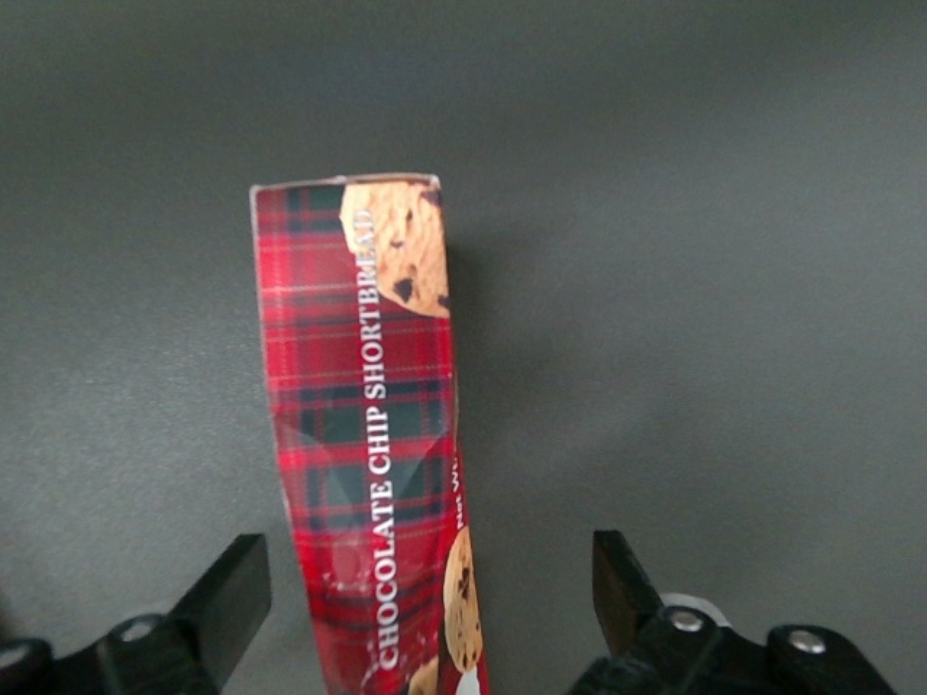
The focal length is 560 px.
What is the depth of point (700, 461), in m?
0.228
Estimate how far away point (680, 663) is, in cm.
9.2
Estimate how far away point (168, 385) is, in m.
0.202
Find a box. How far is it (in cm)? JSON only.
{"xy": [362, 435], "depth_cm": 12.0}
